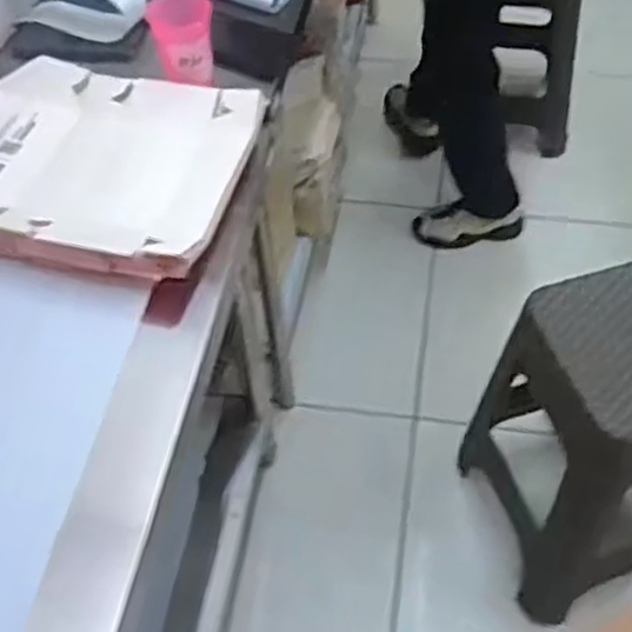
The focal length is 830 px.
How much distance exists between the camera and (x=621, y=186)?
2140mm

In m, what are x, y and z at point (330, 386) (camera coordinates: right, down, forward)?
(0.030, 0.147, 1.747)

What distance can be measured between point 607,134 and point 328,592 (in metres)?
1.37

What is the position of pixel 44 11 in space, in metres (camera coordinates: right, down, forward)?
(-0.376, -0.421, 1.141)

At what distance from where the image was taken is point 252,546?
58.84 inches

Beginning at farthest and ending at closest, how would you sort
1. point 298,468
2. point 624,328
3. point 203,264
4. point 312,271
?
point 312,271
point 298,468
point 624,328
point 203,264

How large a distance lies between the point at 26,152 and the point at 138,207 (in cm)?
17.7

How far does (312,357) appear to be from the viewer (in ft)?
5.87

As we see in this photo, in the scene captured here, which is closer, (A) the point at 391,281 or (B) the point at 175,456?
(B) the point at 175,456

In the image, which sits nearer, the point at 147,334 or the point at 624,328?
the point at 147,334

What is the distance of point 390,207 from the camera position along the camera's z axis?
2042 mm

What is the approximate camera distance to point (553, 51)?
1959 millimetres

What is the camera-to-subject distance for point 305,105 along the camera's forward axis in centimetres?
168.4

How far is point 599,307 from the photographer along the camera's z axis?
1203 mm

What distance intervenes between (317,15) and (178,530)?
4.121 ft

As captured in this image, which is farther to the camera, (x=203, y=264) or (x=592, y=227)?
(x=592, y=227)

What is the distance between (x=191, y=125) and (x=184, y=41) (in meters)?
0.11

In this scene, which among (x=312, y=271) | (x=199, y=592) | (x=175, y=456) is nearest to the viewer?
(x=175, y=456)

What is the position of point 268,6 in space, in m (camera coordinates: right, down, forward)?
(-0.066, -0.432, 1.145)

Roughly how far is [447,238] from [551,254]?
27.2 cm

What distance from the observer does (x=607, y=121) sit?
6.952 ft

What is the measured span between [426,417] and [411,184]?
0.66m

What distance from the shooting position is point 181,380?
832 millimetres
